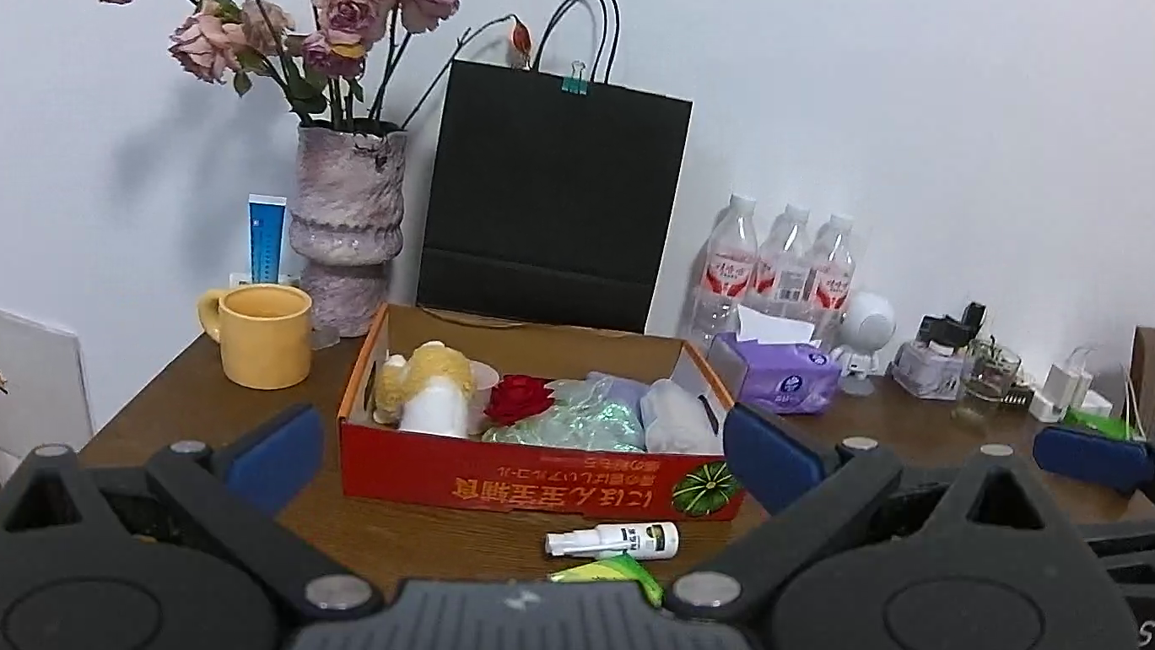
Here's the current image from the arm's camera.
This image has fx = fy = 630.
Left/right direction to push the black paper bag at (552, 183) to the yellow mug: left.
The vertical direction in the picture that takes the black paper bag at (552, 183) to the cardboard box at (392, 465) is down.
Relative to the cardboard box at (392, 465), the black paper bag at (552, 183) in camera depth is farther.
